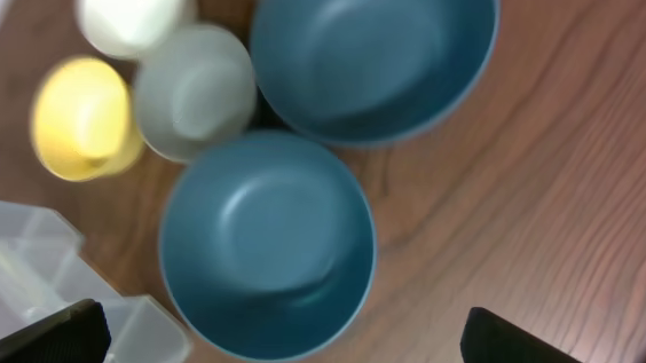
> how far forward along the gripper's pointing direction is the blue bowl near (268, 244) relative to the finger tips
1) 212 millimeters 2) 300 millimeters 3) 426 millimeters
1
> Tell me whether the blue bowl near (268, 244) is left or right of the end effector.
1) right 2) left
2
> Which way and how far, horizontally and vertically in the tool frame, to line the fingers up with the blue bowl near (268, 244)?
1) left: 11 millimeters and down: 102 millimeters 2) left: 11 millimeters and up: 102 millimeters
1
